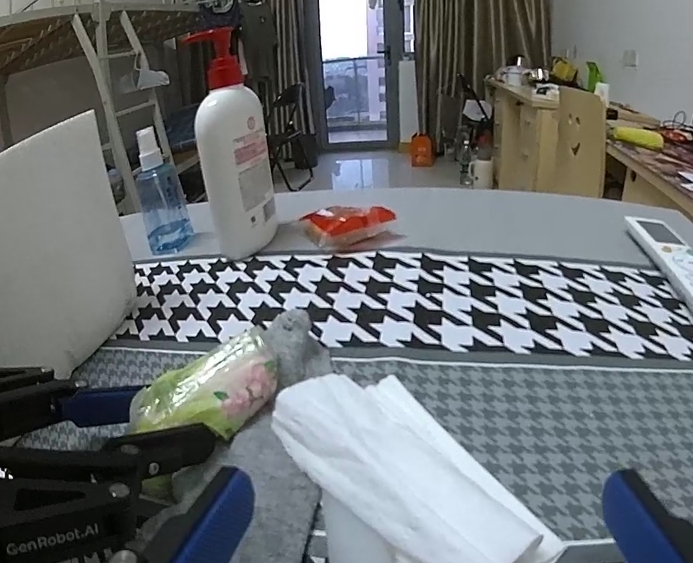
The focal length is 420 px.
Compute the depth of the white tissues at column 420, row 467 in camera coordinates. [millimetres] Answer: about 133 millimetres
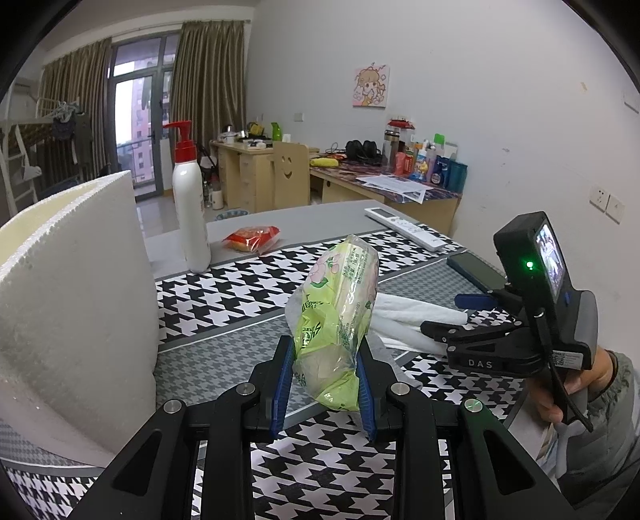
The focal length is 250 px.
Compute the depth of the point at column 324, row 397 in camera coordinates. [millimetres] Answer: about 105 millimetres
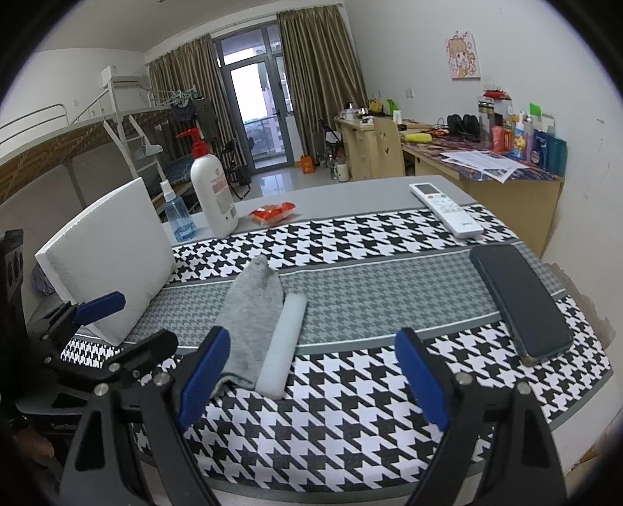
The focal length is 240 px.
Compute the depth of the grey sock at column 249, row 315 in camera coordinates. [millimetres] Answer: about 228 millimetres
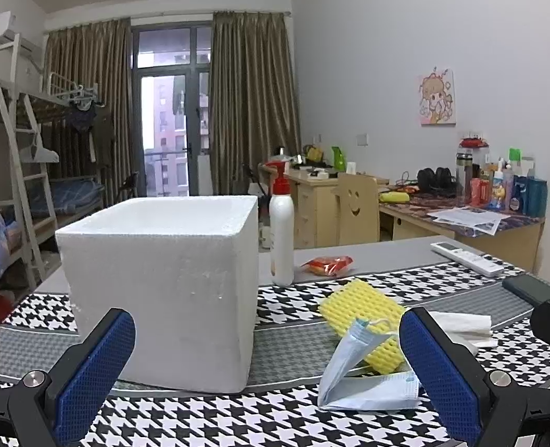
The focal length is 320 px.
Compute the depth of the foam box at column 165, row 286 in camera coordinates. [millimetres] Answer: about 243 millimetres
